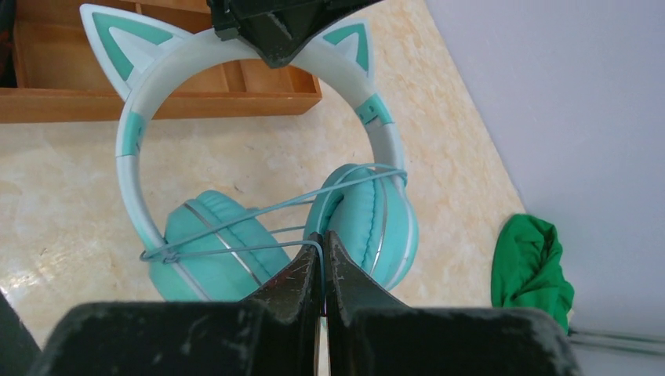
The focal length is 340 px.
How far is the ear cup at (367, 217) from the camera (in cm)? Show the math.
Real size ≈ 6.3 cm
Edges: (328, 193), (416, 248)
Size in the image = √((416 - 328)² + (248 - 193)²) = 104 px
Distance from the camera = focal length × real size / size in the image = 340 × 6.3 / 104 = 20.6 cm
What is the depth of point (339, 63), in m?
0.224
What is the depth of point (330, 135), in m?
0.439
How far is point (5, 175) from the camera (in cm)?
25.4
